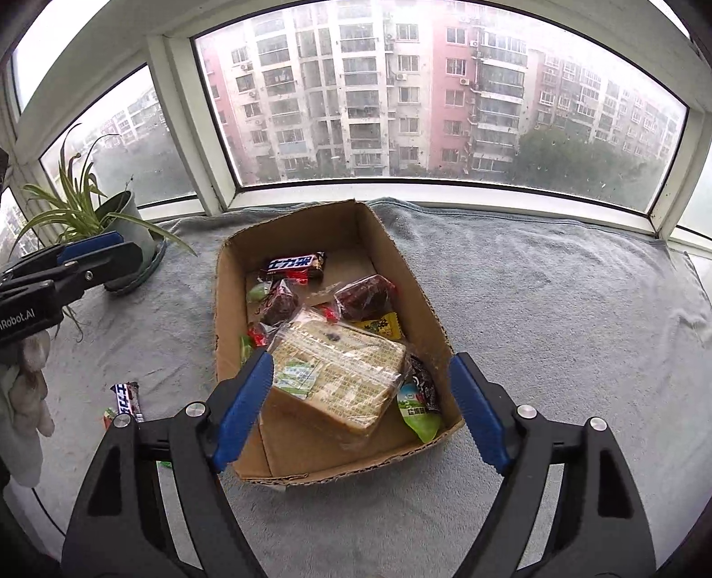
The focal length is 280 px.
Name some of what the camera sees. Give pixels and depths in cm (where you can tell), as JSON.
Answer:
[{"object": "black packet", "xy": [420, 380], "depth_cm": 20.3}, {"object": "chocolate bar", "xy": [126, 400]}, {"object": "wrapped bread loaf", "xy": [344, 371], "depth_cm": 20.2}, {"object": "cardboard box", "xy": [416, 291], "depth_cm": 22.5}]

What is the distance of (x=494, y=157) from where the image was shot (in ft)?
1.108

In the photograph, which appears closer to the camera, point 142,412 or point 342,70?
point 142,412

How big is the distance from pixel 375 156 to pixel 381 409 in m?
0.333

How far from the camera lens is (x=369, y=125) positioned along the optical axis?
1.085 feet

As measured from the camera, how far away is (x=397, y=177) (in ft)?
1.281

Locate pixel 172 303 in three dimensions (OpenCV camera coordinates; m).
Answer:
(-0.247, 0.021, 0.314)

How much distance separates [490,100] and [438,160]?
122 millimetres

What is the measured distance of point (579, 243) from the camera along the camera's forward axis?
0.315 metres

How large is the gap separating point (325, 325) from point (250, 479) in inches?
5.48

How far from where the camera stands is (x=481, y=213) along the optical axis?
0.362 metres

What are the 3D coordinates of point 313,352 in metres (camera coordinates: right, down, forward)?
(-0.033, 0.050, 0.214)

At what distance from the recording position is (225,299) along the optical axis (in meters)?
0.248

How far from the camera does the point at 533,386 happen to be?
8.34 inches

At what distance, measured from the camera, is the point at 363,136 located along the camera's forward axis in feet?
1.135

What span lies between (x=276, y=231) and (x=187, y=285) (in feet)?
0.512

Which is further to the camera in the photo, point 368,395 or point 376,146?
point 376,146

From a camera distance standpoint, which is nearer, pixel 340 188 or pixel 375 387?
pixel 375 387
